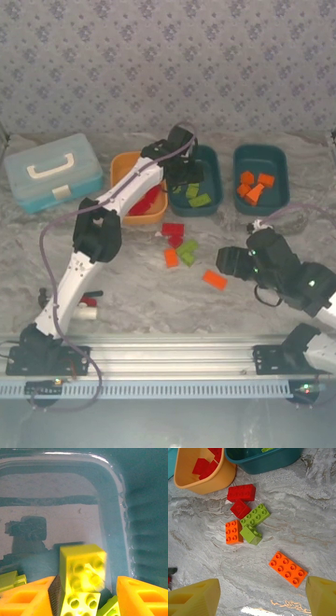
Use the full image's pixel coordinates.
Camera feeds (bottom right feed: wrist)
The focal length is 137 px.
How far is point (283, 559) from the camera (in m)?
0.240
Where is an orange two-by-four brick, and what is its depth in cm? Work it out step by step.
Pixel: (288, 569)
Opposite edges: (272, 558), (302, 580)
Size in the image = √((302 − 272)² + (580 − 558)²) = 37 px
True size ≈ 6.3 cm
Depth = focal length × true size / size in the image = 137 × 6.3 / 37 = 23.3 cm
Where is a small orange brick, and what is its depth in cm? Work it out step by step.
Pixel: (233, 531)
Opposite edges: (232, 521), (234, 544)
Size in the image = √((234 − 232)² + (544 − 521)²) = 23 px
True size ≈ 4.9 cm
Depth = focal length × true size / size in the image = 137 × 4.9 / 23 = 29.2 cm
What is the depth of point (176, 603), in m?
0.070
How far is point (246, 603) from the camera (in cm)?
26.4
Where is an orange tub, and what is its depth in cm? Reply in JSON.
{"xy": [194, 485], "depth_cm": 30.7}
